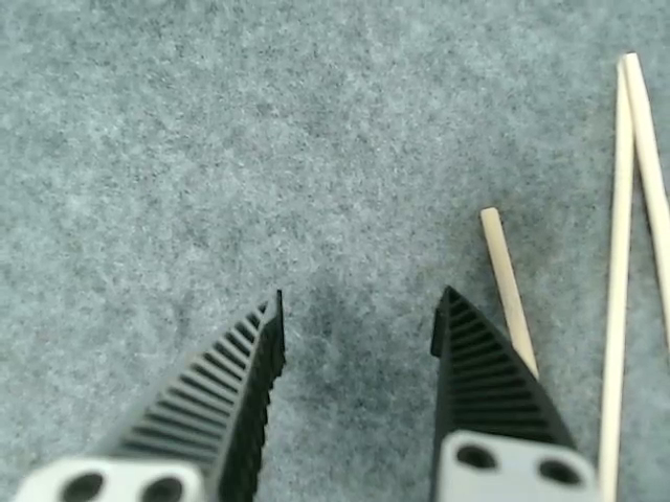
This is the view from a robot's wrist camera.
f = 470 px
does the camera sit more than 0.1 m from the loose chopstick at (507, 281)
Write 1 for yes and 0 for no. 1
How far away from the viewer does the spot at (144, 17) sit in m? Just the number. 0.156
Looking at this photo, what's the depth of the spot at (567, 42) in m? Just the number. 0.174
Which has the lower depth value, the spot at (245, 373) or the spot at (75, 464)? spot at (75, 464)
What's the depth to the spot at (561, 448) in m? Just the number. 0.078
